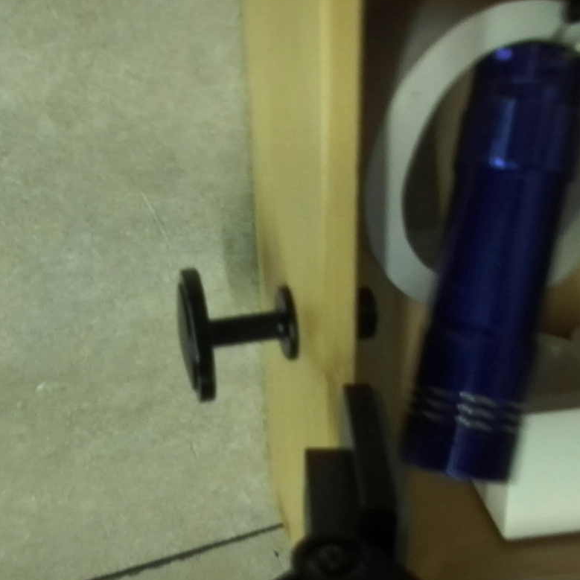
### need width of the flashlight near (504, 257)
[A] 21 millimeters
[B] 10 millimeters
A

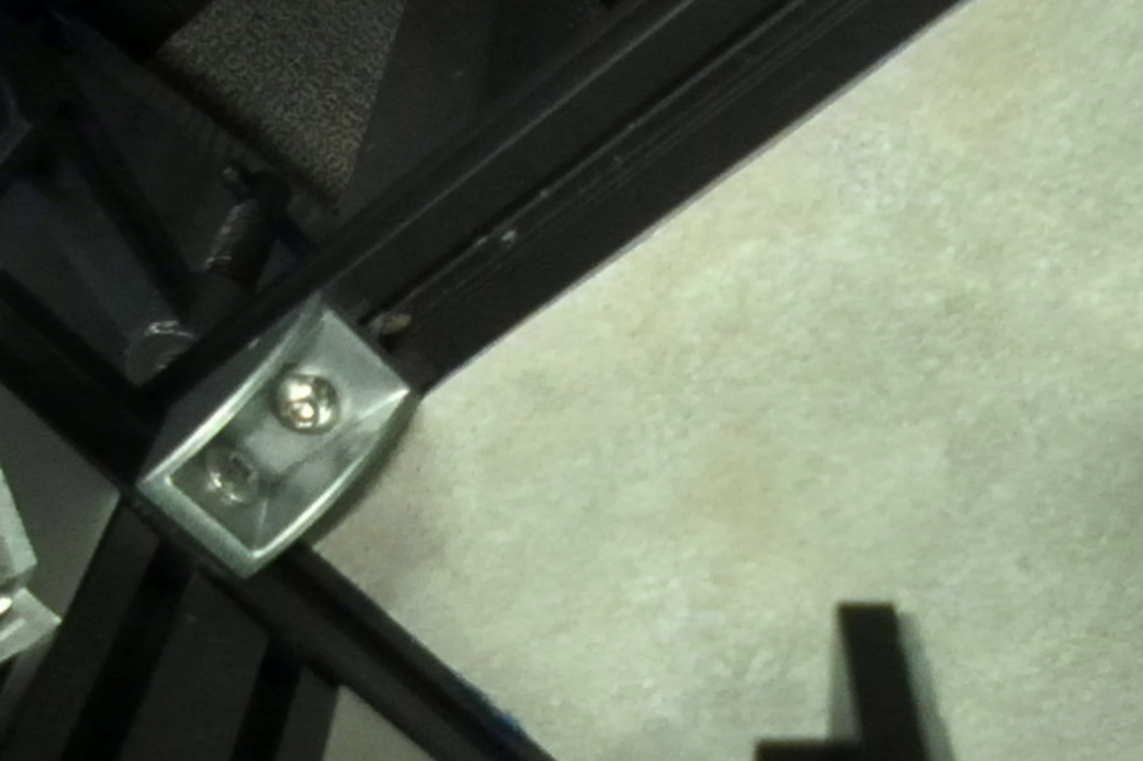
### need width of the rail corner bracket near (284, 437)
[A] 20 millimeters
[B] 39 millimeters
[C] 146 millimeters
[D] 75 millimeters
A

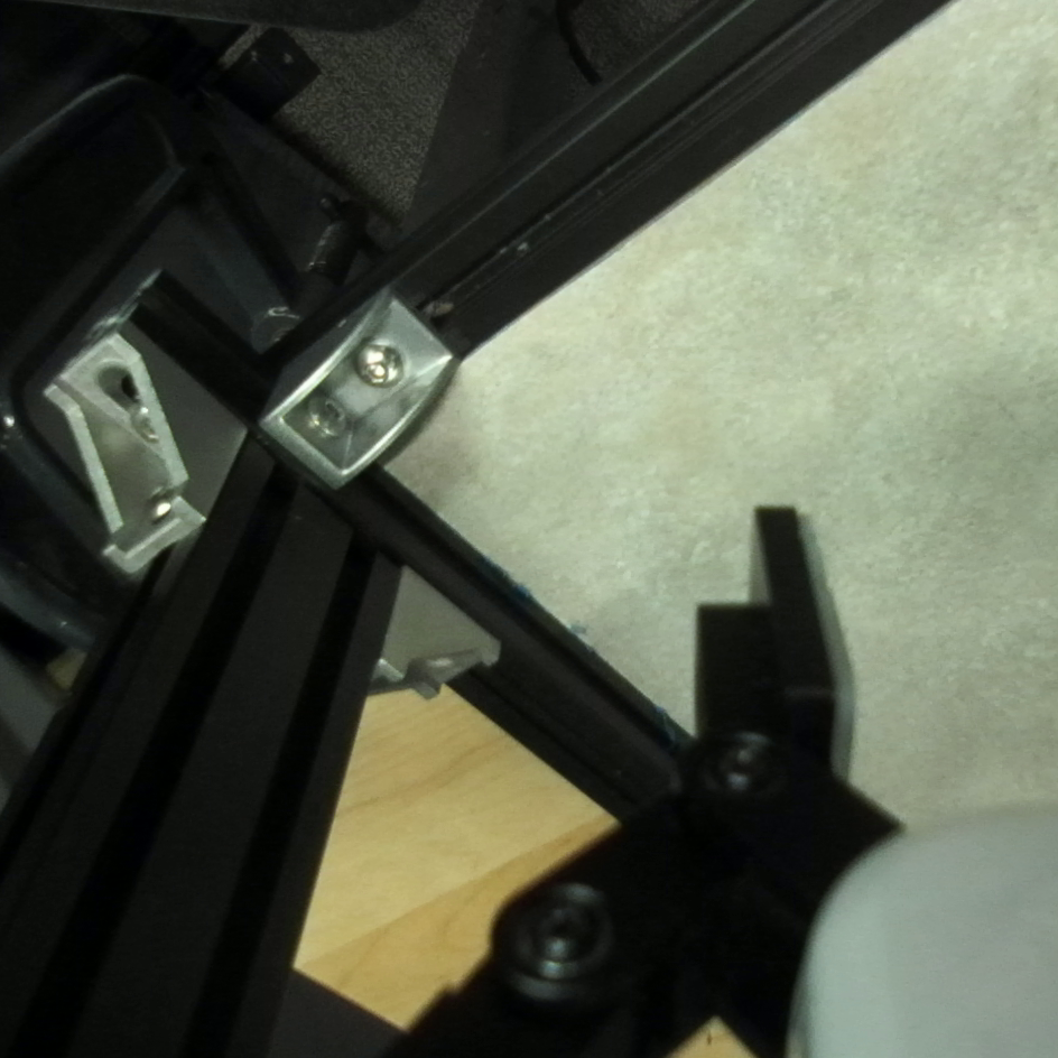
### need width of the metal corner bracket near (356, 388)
20 millimeters

